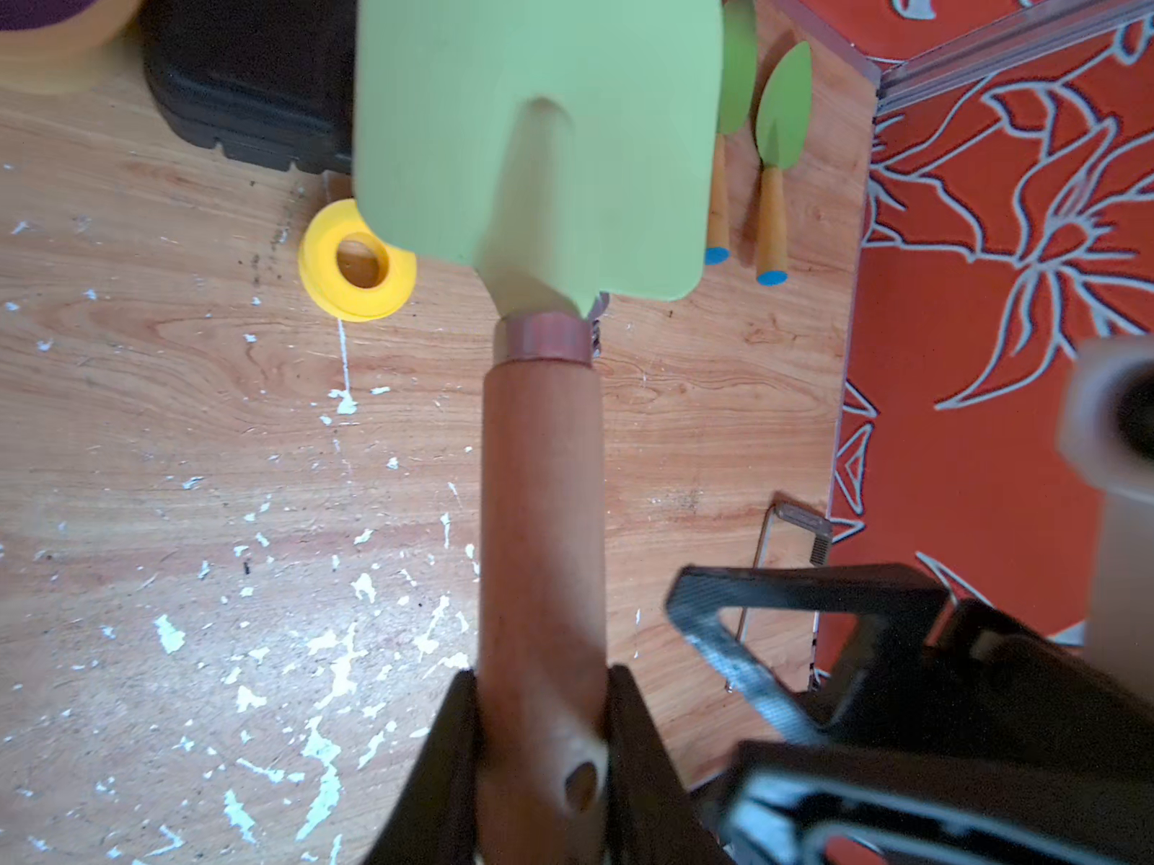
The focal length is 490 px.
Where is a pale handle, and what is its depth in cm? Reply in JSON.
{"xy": [542, 623], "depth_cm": 7.8}
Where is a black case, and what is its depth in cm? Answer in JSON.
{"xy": [249, 64], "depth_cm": 19.1}
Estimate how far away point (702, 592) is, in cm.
14.8
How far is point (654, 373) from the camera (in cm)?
41.0
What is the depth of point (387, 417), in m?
0.297
